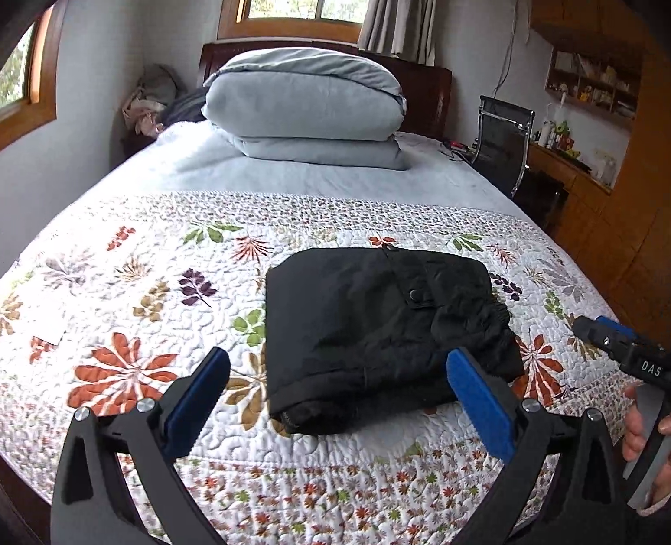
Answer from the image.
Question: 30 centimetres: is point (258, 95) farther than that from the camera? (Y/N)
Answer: Y

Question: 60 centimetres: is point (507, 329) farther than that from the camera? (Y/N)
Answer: N

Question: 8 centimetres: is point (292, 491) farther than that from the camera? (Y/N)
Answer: Y

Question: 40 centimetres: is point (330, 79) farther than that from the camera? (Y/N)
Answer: Y

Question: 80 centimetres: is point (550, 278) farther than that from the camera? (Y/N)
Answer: N

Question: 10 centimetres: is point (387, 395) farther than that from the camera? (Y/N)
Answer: Y

